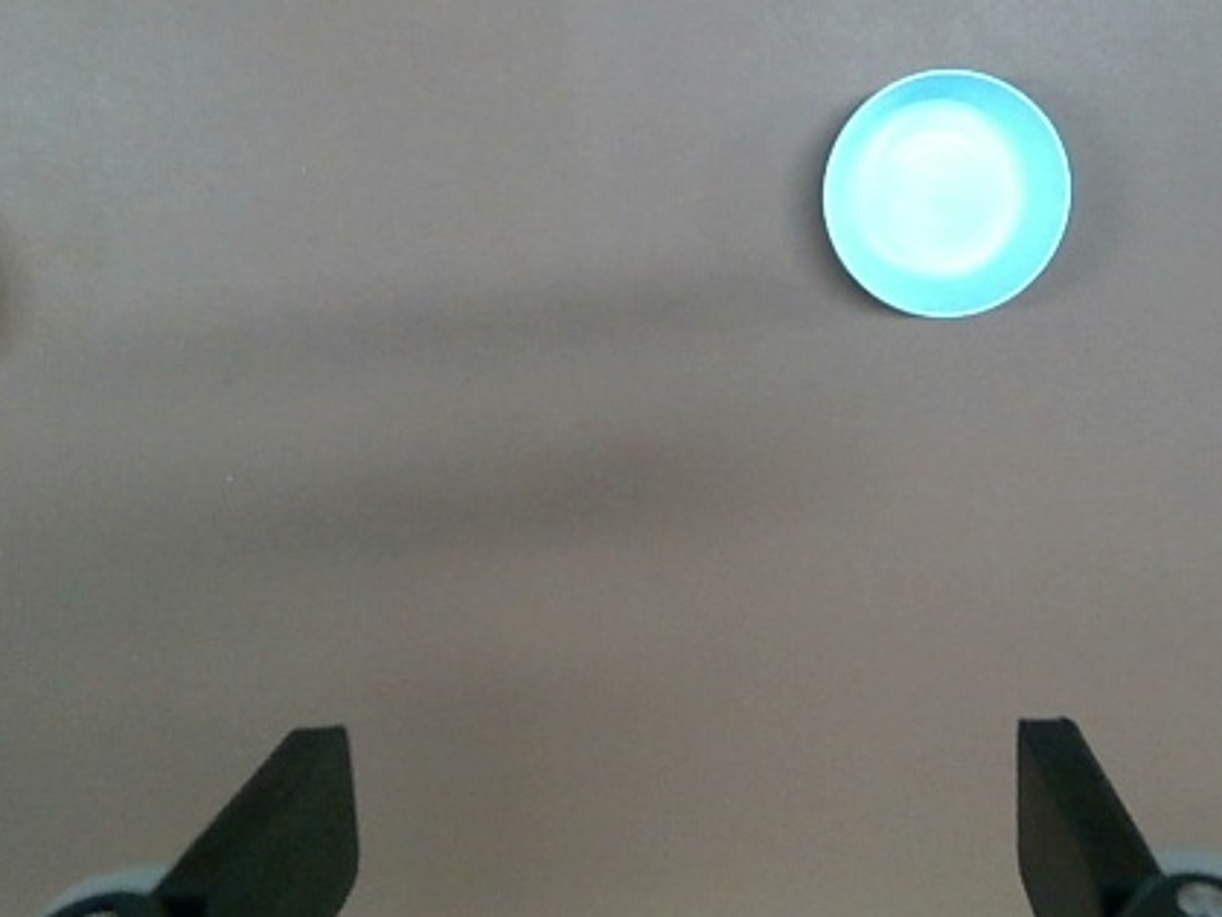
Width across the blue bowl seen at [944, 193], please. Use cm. 12.4 cm.
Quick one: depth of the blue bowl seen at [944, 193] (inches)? 22.7 in.
